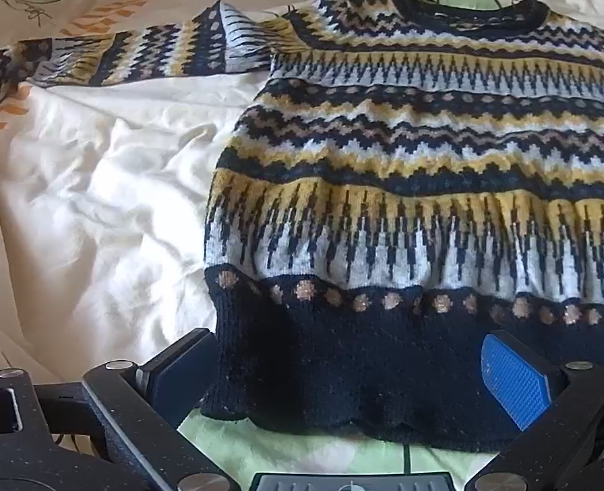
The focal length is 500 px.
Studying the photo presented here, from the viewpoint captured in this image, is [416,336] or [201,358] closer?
[201,358]

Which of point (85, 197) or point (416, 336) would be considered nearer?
point (416, 336)

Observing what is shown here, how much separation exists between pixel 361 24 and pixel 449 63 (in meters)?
0.125

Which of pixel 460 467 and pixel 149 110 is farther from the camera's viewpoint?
pixel 149 110

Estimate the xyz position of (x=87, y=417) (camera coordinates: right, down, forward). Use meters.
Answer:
(-0.043, 0.034, 0.090)

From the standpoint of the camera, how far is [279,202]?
307 millimetres

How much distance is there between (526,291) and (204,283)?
0.577ft

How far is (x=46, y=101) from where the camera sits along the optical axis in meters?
0.423

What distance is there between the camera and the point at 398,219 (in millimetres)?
295

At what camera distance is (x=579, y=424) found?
0.071 m

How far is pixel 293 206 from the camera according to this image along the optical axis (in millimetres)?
304

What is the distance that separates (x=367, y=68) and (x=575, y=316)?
30.2cm

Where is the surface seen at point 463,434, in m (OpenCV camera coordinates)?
(0.069, 0.083, 0.200)

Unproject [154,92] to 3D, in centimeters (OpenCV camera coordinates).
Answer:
(-14.0, -14.1, 44.1)

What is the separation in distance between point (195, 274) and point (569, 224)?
0.226 meters

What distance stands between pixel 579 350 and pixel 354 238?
139mm

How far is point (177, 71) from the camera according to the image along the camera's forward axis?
0.450 m

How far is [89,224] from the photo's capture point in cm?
31.0

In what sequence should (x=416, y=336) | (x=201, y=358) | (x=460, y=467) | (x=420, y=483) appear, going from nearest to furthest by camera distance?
1. (x=420, y=483)
2. (x=201, y=358)
3. (x=460, y=467)
4. (x=416, y=336)

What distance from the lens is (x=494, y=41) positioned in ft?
1.541

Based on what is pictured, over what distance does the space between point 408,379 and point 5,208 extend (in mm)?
302

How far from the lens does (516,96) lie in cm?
39.1

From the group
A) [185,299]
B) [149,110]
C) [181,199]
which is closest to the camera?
[185,299]
